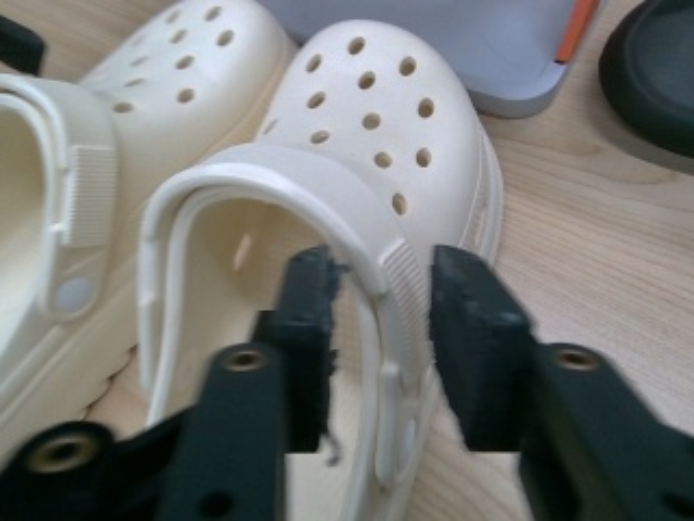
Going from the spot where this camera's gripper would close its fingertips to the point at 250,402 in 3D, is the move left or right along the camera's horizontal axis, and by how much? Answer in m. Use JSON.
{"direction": "left", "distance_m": 0.021}

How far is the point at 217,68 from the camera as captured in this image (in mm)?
207

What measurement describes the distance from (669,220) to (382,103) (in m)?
0.134

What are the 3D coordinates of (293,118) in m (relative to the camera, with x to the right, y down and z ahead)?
(-0.020, -0.054, 0.179)

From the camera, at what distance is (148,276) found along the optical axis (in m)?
0.146

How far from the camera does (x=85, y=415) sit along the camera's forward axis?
0.714ft

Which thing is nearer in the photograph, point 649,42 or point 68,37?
point 649,42

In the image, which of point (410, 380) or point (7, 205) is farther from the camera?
point (7, 205)

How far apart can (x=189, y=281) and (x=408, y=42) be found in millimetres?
125

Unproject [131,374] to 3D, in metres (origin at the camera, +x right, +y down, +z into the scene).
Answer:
(-0.102, 0.054, 0.222)

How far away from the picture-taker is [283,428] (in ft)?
0.194

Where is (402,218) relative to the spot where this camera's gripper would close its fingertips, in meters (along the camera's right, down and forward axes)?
(0.010, -0.020, 0.043)

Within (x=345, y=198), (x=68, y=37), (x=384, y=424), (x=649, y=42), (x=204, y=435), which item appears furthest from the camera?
(x=68, y=37)

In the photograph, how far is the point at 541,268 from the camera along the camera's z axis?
0.204m

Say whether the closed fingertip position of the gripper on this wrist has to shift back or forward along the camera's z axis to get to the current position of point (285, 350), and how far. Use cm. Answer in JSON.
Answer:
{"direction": "back", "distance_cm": 3.7}

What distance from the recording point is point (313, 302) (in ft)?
0.269

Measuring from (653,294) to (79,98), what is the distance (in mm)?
235

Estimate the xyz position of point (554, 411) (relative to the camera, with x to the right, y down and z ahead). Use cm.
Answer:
(2.8, 2.0, 6.4)

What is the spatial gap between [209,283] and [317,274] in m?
0.089

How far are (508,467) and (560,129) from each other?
160 millimetres

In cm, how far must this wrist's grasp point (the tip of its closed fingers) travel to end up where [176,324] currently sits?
8.1

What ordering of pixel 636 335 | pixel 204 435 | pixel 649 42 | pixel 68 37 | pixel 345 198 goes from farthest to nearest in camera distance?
1. pixel 68 37
2. pixel 649 42
3. pixel 636 335
4. pixel 345 198
5. pixel 204 435

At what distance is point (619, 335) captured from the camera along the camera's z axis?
0.186 metres

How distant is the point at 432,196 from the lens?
0.163m

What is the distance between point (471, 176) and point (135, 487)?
5.79 inches

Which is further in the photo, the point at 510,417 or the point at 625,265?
the point at 625,265

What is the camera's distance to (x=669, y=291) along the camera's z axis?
0.189 m
